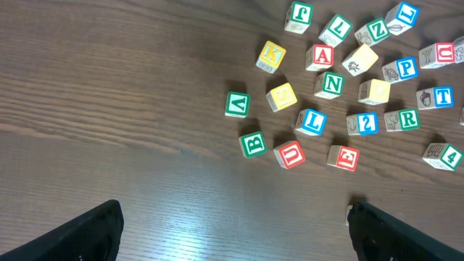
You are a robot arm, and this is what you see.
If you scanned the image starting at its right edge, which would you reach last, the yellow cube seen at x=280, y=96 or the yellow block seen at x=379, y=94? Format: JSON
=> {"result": "the yellow cube"}
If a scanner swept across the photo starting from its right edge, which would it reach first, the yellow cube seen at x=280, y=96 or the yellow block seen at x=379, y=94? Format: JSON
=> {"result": "the yellow block"}
